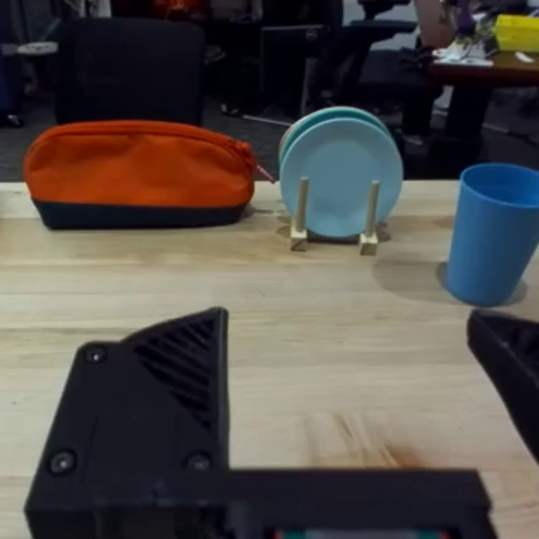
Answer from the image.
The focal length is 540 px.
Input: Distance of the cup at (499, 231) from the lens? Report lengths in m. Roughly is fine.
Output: Somewhere near 0.42 m.
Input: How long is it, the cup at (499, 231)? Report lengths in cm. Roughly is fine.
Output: Around 12 cm, longest side.
